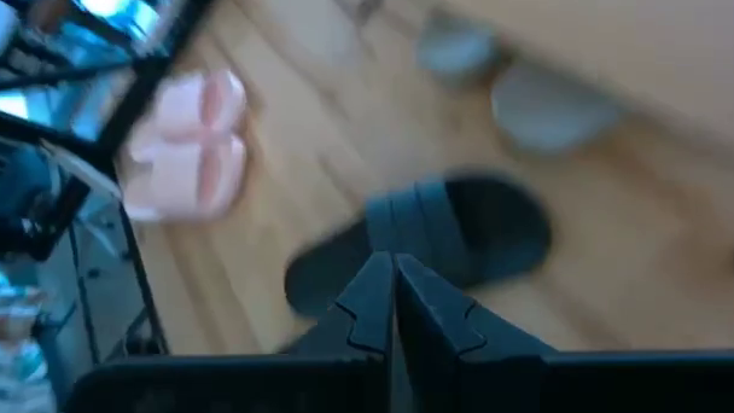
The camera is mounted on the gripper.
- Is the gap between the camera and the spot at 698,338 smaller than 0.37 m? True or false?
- true
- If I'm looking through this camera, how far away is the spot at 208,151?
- 0.501 m
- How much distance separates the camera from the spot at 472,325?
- 0.067 m
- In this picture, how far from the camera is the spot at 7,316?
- 2.262 m
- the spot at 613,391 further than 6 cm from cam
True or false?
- false
